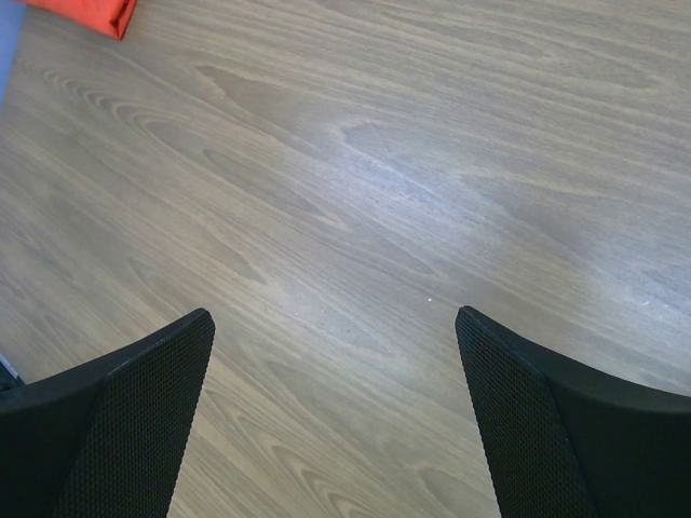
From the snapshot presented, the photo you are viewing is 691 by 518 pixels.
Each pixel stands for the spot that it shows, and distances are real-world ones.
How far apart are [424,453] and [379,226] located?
6.91 inches

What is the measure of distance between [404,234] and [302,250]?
3.58 inches

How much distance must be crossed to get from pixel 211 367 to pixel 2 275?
386mm

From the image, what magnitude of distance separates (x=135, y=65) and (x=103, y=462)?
0.48 meters

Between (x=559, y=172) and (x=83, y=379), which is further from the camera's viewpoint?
(x=559, y=172)

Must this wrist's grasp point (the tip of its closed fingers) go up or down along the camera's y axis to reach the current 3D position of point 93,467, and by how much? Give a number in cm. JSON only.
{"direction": "down", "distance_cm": 2.0}

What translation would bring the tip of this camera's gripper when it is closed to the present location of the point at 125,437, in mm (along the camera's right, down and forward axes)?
(-43, 19, -56)

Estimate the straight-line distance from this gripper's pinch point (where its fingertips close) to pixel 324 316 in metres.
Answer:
0.21

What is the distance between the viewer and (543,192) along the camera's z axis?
0.28 meters

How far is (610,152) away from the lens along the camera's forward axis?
266 mm

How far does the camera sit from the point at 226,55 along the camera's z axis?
40.1 cm

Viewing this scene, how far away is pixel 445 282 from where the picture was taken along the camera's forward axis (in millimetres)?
312

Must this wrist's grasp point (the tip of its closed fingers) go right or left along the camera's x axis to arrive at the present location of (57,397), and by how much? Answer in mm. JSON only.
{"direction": "left", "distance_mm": 47}

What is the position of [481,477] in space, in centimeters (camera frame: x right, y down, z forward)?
(9.4, 15.2, 29.9)

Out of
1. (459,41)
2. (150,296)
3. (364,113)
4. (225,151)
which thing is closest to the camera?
(459,41)

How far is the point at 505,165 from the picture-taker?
11.54 inches

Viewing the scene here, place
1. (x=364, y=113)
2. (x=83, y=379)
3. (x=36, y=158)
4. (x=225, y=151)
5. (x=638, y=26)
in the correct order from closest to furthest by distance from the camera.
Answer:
(x=83, y=379)
(x=638, y=26)
(x=364, y=113)
(x=225, y=151)
(x=36, y=158)

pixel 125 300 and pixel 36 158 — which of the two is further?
pixel 36 158

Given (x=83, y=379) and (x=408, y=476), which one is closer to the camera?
(x=83, y=379)

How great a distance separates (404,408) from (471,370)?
205mm

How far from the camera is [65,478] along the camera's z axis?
0.241 ft

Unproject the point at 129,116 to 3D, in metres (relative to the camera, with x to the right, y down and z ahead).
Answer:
(-0.238, -0.159, 0.461)

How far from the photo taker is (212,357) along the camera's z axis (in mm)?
410

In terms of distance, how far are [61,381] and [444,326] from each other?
261mm

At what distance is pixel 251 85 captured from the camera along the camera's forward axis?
0.39 metres

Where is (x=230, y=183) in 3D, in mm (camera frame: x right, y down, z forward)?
(-110, -73, 399)

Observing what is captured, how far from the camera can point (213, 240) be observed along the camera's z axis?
0.41 metres
